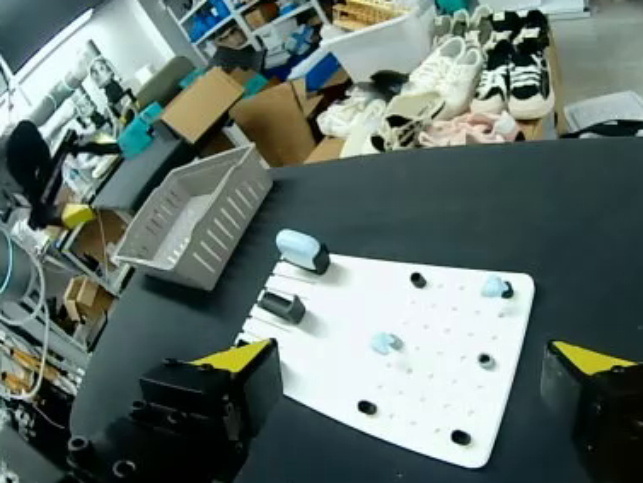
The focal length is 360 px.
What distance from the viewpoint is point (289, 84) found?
1.550 m

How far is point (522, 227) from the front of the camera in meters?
0.289

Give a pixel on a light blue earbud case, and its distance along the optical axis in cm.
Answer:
(302, 248), 35.8 cm

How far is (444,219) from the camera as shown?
1.153 ft

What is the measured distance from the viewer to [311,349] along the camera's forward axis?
339 mm

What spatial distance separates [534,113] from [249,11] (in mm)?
3875

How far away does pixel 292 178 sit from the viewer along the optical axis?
23.38 inches

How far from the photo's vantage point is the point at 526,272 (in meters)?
0.263

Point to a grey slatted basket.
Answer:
(198, 217)

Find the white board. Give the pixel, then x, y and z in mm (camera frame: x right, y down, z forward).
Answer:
(451, 331), at (99, 73, 265)

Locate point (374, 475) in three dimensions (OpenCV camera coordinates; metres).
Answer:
(0.029, 0.183, 0.237)

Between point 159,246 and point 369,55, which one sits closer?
point 159,246

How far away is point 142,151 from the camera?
196.9 cm

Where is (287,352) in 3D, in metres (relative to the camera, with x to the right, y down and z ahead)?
(-0.038, 0.111, 0.353)

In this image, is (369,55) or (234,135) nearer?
(369,55)

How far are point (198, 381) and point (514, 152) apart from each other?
1.267ft

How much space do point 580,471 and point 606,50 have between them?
2.279m

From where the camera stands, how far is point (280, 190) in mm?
591

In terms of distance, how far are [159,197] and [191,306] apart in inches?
13.87

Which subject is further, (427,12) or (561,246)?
(427,12)
